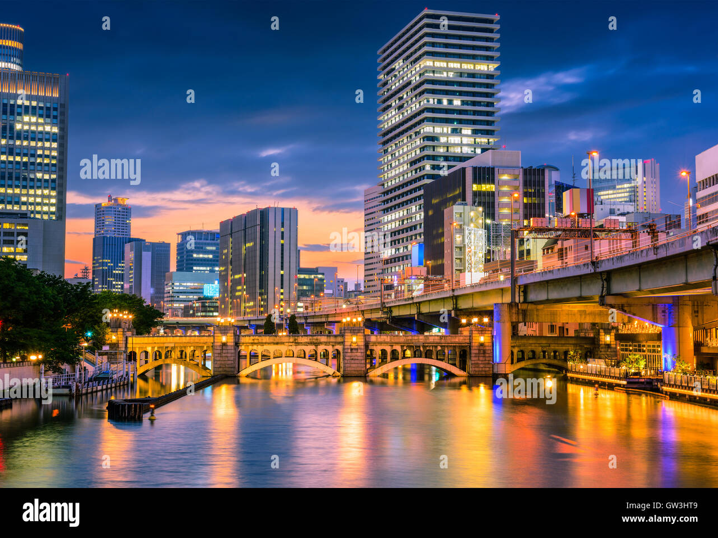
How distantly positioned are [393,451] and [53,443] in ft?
74.5

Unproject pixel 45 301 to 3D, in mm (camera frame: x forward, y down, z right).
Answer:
(74487, 3234, -31567)

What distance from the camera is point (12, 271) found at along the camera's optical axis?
237ft

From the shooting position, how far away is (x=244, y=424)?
60.0 meters

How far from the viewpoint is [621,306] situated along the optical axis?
73.8 metres

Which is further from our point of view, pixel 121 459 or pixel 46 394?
pixel 46 394

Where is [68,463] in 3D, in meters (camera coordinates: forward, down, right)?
(43.06, 11.35, -16.94)

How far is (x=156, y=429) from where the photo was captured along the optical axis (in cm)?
5749

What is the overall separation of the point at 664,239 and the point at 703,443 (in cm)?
1694

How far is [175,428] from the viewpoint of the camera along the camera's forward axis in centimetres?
5796

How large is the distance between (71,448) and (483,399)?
146 ft

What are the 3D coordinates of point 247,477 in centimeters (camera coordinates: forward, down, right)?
(4029, 1136, -609)

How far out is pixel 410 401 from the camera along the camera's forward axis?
7780 centimetres

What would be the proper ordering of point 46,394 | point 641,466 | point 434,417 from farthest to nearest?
1. point 46,394
2. point 434,417
3. point 641,466

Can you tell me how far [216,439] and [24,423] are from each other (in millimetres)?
17038

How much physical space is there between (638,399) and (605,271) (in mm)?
14417

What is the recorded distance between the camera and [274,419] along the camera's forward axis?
6407cm

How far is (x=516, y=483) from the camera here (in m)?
38.2

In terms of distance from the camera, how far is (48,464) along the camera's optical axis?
42684mm

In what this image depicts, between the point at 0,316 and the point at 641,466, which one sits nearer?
the point at 641,466

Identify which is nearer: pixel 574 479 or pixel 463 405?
pixel 574 479

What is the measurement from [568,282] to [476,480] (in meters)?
44.4
